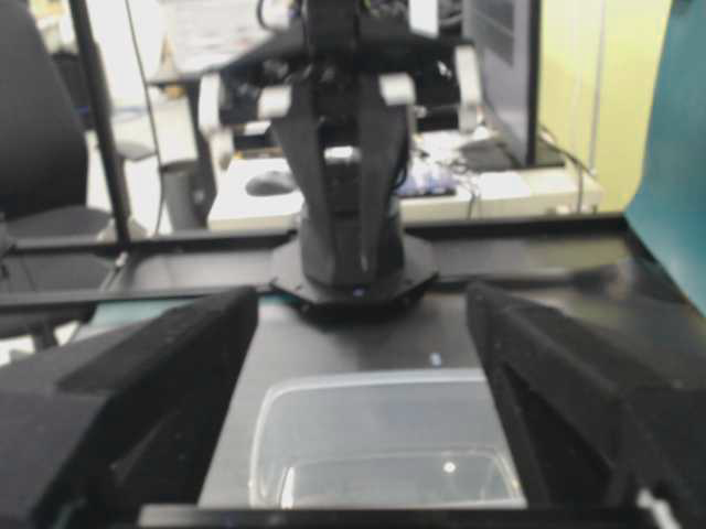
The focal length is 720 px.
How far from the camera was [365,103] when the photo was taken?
0.362 meters

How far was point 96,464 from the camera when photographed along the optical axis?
0.082m

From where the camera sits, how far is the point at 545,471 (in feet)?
0.376

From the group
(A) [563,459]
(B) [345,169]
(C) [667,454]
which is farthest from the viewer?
(B) [345,169]

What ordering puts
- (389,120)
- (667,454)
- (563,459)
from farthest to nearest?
(389,120), (563,459), (667,454)

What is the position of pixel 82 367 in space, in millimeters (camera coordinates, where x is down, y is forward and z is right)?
(11, 88, -33)

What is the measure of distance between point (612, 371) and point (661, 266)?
29.94 inches

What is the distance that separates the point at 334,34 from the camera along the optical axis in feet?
1.198

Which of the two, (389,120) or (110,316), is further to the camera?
(110,316)

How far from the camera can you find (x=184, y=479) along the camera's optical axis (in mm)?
116

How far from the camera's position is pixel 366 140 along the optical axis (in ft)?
1.162

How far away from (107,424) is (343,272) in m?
0.603

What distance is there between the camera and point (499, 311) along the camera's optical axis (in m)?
0.129

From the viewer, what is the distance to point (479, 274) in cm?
77.2

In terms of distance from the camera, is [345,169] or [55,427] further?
[345,169]

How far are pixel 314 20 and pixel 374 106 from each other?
5.3 cm

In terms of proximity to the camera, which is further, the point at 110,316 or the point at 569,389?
the point at 110,316

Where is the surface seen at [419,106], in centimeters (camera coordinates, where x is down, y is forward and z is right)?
(-9.0, 38.2, 3.8)

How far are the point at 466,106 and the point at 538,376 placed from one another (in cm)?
29.0

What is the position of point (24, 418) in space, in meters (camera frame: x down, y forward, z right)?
(0.016, 0.079, -0.036)

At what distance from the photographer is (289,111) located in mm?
364

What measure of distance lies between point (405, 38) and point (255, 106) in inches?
3.39
